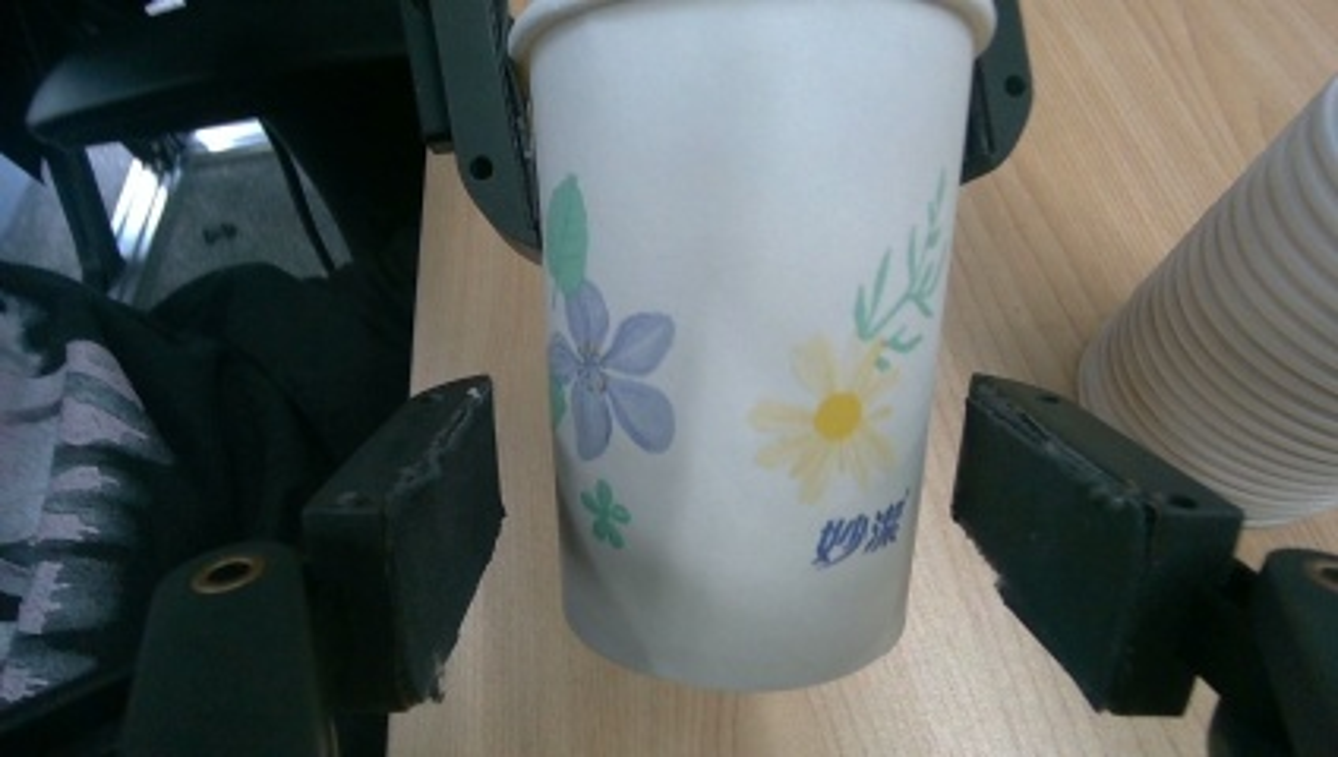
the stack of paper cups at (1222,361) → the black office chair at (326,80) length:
0.402 metres
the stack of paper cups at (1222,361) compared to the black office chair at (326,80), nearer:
the stack of paper cups
